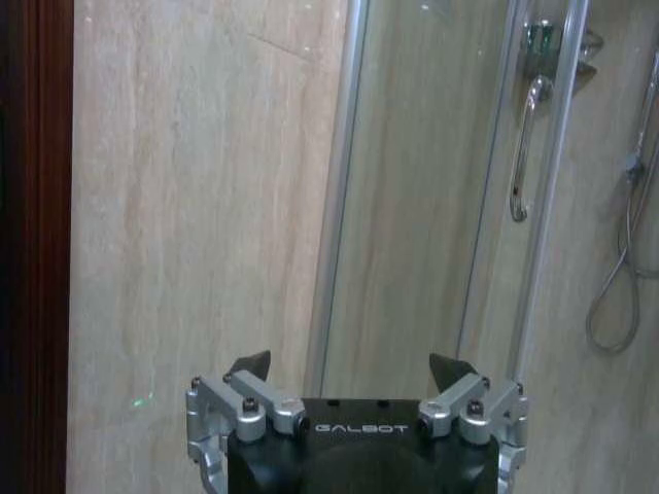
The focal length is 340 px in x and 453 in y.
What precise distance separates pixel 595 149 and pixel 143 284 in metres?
1.41

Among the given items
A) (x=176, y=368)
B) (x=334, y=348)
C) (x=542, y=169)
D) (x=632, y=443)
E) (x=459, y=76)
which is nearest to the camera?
(x=542, y=169)

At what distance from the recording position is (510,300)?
1.726ft

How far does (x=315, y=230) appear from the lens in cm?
83.4

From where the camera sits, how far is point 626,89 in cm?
110.7

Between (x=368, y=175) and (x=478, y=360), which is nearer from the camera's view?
(x=478, y=360)

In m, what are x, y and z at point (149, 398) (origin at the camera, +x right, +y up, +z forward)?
(-0.376, -0.226, 0.672)

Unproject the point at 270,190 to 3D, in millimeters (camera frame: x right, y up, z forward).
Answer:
(-146, 99, 750)

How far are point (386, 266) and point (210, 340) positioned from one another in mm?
399

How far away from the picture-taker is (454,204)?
0.59m

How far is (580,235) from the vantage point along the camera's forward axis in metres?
1.18

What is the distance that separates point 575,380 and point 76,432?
4.691 feet

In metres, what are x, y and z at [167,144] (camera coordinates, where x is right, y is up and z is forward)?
(-0.313, 0.147, 0.620)

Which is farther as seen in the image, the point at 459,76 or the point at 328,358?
the point at 328,358

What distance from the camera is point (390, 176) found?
70.7 cm

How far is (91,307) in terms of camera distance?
59.2 centimetres

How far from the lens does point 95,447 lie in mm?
630

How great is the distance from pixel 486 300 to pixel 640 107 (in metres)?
0.99

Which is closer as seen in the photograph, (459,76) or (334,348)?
(459,76)

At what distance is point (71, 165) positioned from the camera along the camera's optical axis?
0.54m

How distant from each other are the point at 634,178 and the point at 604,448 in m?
0.66

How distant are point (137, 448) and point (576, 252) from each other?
1.39 m

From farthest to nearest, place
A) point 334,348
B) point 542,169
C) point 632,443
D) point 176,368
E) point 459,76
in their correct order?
point 632,443 > point 334,348 > point 176,368 > point 459,76 > point 542,169
